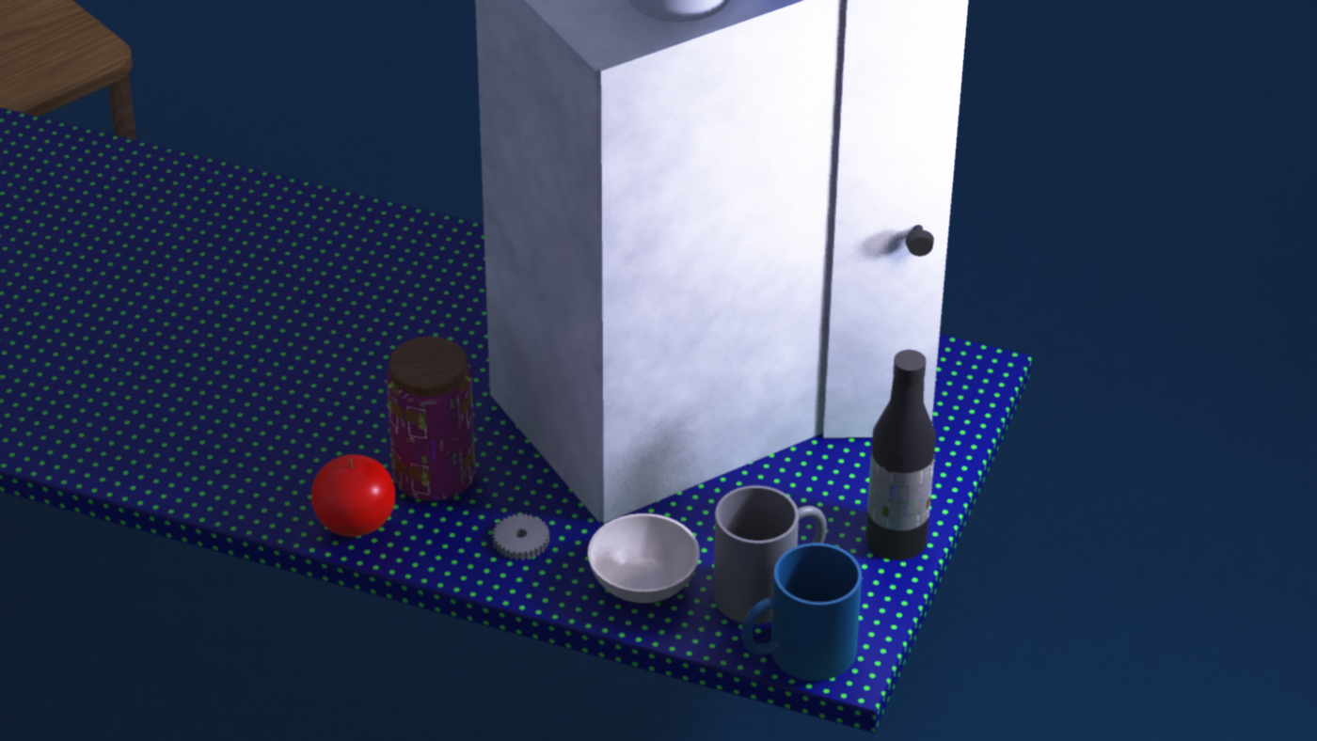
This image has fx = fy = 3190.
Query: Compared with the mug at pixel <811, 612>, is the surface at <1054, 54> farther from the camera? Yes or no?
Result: yes
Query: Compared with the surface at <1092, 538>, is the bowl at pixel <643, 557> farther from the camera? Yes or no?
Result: no
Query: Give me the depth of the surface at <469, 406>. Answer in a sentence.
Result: It's about 310 cm away.
